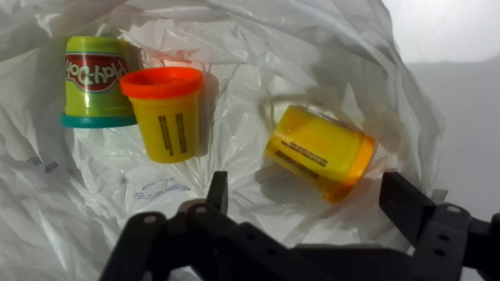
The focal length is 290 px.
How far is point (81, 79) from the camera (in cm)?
17.8
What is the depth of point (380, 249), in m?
0.10
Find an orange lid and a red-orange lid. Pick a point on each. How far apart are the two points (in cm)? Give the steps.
Orange lid: at (361, 164), depth ≈ 16.8 cm
Red-orange lid: at (162, 90), depth ≈ 16.8 cm
Difference in the image plane ≈ 12.4 cm
Depth difference = 16.8 − 16.8 = 0.0 cm
Straight-line distance = √(difference in the image plane² + depth difference²) = √(12.4² + 0.0²) = 12.4 cm
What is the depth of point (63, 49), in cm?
19.1
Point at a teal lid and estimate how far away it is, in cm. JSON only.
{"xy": [98, 121], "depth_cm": 18.1}
